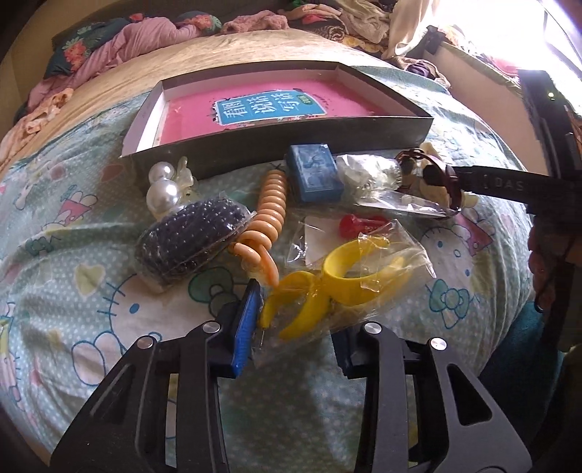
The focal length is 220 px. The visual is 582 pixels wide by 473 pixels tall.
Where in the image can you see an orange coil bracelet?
(271, 204)

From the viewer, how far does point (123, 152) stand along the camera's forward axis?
0.12m

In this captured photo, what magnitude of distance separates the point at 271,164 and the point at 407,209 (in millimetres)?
105

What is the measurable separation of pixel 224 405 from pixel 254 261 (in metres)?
0.08

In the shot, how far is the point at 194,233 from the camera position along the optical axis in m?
0.11

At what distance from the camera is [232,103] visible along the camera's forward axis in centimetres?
24.5

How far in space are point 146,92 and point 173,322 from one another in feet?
1.41

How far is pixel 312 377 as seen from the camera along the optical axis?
9.7 centimetres

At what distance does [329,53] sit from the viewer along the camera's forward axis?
53.6cm

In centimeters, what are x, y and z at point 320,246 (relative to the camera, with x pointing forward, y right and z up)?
(13.7, 1.8, -0.9)

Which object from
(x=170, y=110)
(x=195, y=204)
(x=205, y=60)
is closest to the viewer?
(x=195, y=204)

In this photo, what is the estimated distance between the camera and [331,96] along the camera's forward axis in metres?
0.27

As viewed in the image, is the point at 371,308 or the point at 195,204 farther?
the point at 195,204

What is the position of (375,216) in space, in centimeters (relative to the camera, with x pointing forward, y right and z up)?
(13.6, 5.4, 1.0)

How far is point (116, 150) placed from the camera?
18.7cm

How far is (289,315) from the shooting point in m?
0.10

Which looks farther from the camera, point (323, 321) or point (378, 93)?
point (378, 93)

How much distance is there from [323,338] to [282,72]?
367mm

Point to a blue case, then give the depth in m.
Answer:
[315, 173], 0.141 m

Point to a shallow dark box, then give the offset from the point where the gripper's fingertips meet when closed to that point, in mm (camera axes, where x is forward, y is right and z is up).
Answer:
(276,135), offset (20, -10, 105)
